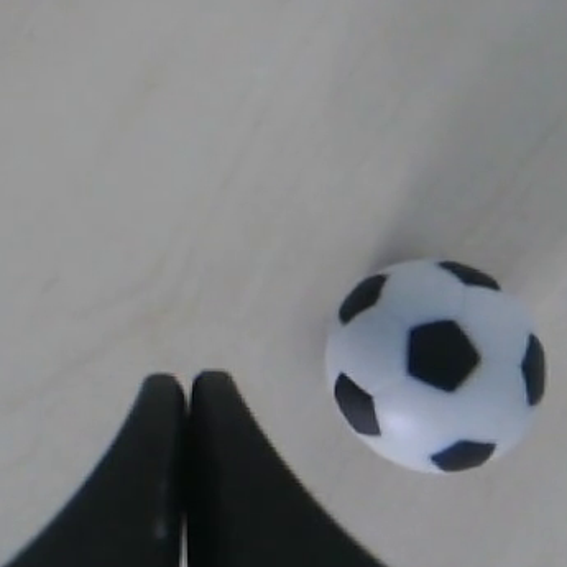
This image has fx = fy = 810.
fingertip plane to the soccer ball at (433, 355) = 0.3 in.
the soccer ball at (433, 355) lateral offset from the fingertips = Right by 1.5 in.
the soccer ball at (433, 355) vertical alignment error from the tool axis, hand camera = Up by 0.3 in.
